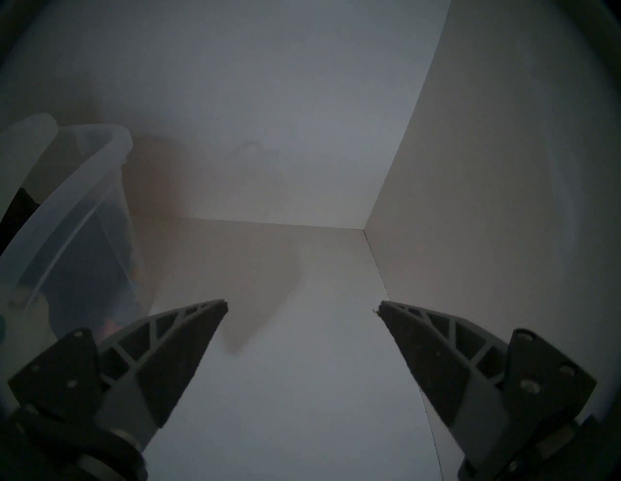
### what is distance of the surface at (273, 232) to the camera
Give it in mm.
467 mm

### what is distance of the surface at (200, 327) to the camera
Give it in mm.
87 mm

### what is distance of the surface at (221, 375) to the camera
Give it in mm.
265 mm

